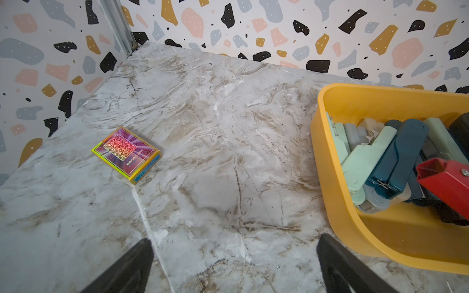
Input: how far sideways is the card box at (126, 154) from the tool tip
[cm]
Output: left by 16.2 centimetres
Input: Say the depth of the card box. [cm]
Output: 25.4 centimetres
